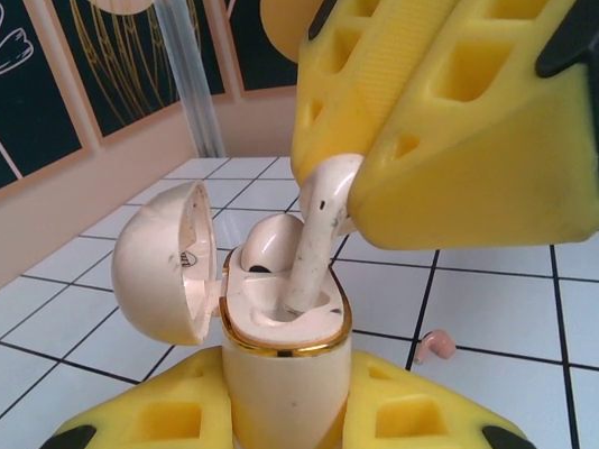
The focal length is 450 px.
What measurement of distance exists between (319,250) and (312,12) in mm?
725

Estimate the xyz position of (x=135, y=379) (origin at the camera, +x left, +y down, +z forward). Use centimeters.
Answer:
(13.7, 13.0, 36.4)

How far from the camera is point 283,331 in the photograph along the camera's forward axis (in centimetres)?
6.8

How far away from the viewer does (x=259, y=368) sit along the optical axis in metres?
0.066

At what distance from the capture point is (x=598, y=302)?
1.178 ft

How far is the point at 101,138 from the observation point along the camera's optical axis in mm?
671

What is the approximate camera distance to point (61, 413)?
0.343m

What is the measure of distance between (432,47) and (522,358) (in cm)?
31.0

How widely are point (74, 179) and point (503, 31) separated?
2.196 feet

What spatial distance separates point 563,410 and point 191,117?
76.0 centimetres

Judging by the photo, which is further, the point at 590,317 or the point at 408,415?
the point at 590,317

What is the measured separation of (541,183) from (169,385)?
6.6 cm

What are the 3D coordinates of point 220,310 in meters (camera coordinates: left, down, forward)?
(0.014, 0.015, 0.077)

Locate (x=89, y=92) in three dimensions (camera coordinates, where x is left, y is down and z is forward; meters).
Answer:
(0.317, -0.199, 0.645)

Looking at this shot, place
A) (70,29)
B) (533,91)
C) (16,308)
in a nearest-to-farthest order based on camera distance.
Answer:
(533,91) → (16,308) → (70,29)

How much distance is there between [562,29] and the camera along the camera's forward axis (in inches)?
2.30

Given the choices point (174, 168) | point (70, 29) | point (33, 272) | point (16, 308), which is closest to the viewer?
point (16, 308)

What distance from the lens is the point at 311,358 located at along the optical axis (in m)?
0.065

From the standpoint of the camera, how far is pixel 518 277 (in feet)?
1.310

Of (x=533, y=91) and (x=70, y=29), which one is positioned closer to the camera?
(x=533, y=91)

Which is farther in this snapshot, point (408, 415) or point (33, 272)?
point (33, 272)

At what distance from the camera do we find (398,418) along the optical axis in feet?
0.232

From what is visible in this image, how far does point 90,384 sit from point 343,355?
0.369 m
